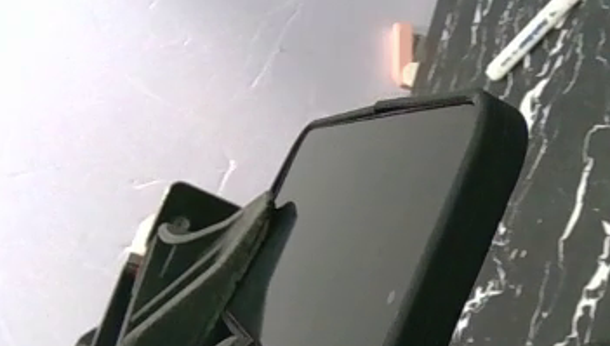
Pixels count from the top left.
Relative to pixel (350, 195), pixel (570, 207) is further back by 22.2 centimetres.
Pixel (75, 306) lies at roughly 70.6 centimetres from the camera.
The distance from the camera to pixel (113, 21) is 72.9 centimetres.
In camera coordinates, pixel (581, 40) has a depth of 46.1 centimetres.
